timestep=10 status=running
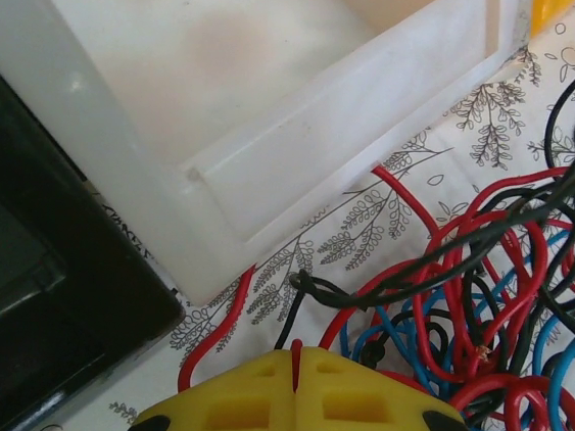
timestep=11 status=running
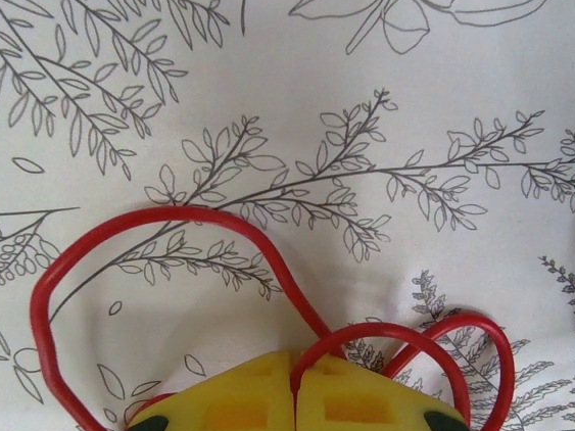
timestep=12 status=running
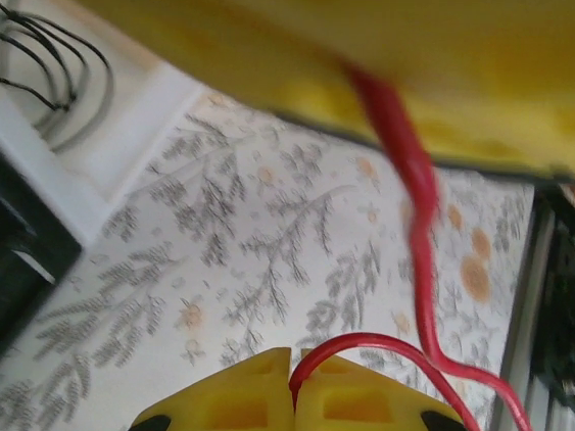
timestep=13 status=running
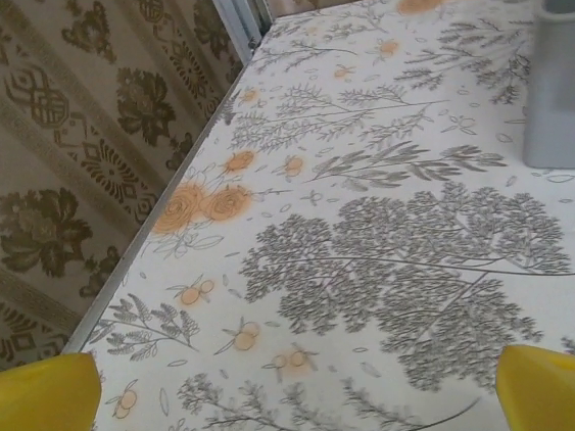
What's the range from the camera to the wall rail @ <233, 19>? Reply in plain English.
The distance from the camera to the wall rail @ <233, 19> comes out to 44.9 cm.
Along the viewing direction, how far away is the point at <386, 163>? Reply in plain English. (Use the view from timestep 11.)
Looking through the camera, the point at <386, 163> is about 8.2 cm away.
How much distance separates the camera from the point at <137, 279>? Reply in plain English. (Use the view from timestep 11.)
In camera coordinates, the point at <137, 279> has a depth of 8.5 cm.
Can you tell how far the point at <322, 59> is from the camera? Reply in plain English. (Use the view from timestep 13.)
The distance from the camera to the point at <322, 59> comes out to 33.6 cm.
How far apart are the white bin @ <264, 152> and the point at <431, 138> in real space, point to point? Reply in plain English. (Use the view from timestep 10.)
A straight line from the white bin @ <264, 152> to the point at <431, 138> would be 8.2 cm long.
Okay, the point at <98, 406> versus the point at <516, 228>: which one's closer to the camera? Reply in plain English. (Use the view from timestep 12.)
Checking the point at <98, 406> against the point at <516, 228>, the one with less depth is the point at <98, 406>.
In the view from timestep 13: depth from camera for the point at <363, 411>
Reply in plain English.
Seen from the camera, the point at <363, 411> lies at a depth of 15.7 cm.
